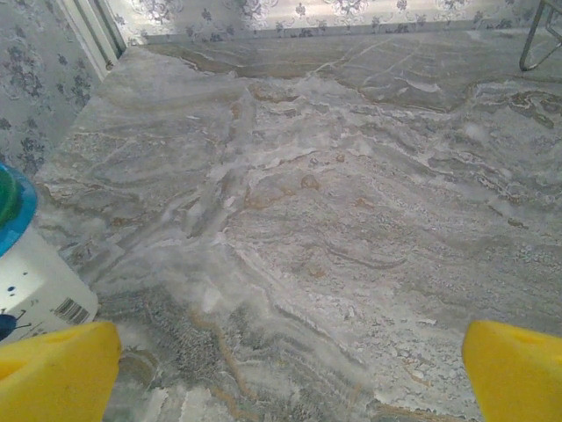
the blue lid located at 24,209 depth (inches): 5.5
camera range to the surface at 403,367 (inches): 6.9
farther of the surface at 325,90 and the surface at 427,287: surface at 325,90
